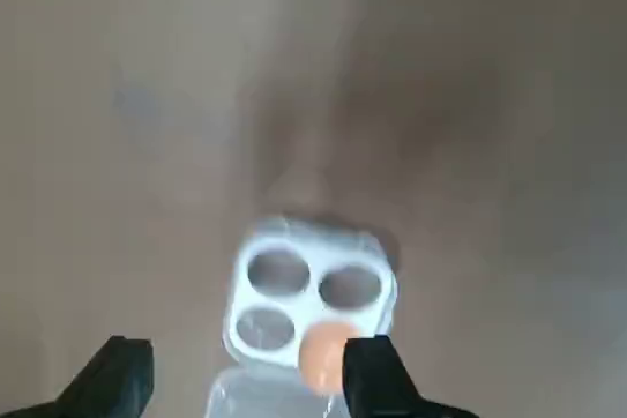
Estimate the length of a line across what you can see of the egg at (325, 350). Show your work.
Physical size ≈ 4.5 cm
Opposite edges: (313, 391), (335, 321)
Apparent size = √((335 − 313)² + (391 − 321)²) = 73 px
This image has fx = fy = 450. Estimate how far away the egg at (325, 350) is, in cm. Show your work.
Depth = focal length × physical size / apparent size = 450 × 4.5 / 73 = 27.7 cm
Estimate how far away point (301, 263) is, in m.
0.30
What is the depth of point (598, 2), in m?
0.24
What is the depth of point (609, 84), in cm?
25.2
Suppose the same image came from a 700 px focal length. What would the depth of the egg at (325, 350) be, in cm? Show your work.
Depth = focal length × physical size / apparent size = 700 × 4.5 / 73 = 43.2 cm
